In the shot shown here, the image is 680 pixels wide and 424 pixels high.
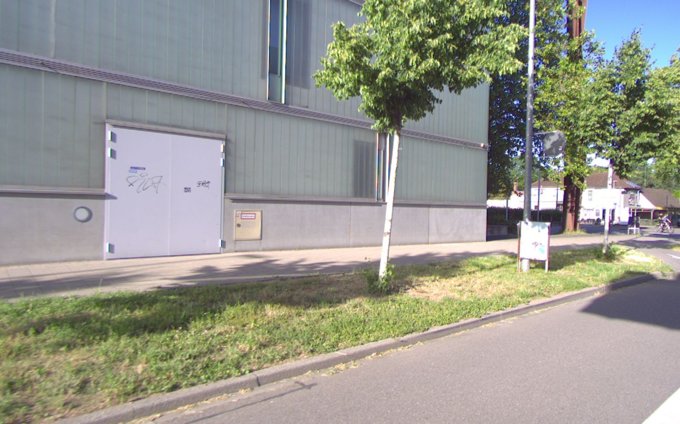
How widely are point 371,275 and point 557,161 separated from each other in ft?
70.0

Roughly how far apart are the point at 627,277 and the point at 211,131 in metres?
10.0

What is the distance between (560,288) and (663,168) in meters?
69.9

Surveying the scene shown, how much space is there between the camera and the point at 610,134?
13.5 metres

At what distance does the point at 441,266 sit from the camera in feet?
33.2

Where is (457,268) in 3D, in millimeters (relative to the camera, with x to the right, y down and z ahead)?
(2671, 1243, 10109)

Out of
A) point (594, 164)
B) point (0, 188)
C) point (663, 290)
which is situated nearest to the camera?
point (0, 188)

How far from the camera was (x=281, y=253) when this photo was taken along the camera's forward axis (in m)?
10.8

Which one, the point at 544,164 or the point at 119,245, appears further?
the point at 544,164

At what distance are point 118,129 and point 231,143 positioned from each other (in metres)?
2.62

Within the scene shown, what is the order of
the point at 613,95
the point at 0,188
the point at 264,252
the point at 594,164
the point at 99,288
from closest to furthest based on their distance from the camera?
the point at 99,288, the point at 0,188, the point at 264,252, the point at 613,95, the point at 594,164

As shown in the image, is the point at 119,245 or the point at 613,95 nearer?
the point at 119,245

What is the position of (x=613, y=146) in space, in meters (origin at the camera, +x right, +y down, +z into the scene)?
(8.46, -1.96, 13.62)

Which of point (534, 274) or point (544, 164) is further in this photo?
point (544, 164)

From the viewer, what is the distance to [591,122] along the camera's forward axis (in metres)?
13.5

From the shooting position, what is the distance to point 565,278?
9294 mm

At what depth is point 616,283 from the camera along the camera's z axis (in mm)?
9340

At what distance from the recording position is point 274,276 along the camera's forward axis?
8.17 metres

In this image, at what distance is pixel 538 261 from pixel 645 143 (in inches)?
220

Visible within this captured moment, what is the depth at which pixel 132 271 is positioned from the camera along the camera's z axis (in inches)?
307

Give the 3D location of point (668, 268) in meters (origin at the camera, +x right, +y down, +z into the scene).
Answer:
(9.18, 1.51, 12.31)

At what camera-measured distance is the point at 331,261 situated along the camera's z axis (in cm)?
1011

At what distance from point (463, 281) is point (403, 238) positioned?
6.60m
